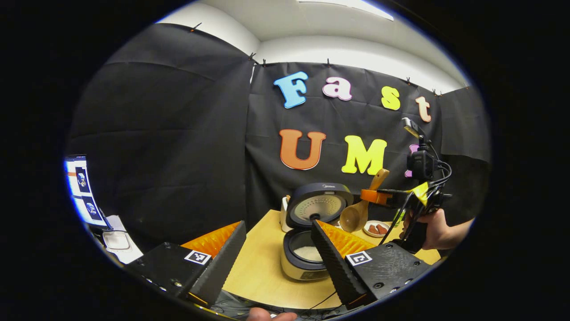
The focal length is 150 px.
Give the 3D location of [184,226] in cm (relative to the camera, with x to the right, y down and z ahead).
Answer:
(-56.8, 41.4, 58.5)

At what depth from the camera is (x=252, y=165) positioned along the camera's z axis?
99.3 cm

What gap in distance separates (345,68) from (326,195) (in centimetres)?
107.2

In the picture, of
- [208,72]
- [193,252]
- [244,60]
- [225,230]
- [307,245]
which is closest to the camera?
[193,252]

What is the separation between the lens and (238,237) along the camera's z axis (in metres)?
0.12

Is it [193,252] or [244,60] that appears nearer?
[193,252]

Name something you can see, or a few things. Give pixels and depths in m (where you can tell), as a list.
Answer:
- wooden spoon (359, 209)
- open rice cooker (307, 249): 0.466 m

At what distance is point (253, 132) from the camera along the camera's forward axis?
95.3 centimetres

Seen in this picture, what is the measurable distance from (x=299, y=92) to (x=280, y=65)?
0.34 m

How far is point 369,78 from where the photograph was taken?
2.518ft

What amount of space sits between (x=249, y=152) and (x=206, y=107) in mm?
455

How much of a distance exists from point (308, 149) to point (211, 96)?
2.345 feet

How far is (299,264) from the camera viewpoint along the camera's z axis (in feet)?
0.97

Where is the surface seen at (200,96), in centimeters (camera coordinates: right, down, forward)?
(-44.5, -39.5, 58.7)

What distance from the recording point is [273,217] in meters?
0.77

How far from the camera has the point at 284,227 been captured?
64.8cm

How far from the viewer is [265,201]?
1.01 m

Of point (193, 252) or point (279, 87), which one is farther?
point (279, 87)
